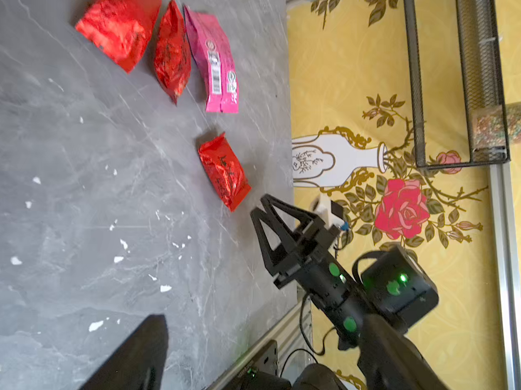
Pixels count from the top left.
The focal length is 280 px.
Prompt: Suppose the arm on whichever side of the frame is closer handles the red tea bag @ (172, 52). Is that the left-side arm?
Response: Yes.

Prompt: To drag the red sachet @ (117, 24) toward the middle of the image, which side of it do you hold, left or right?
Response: Right.

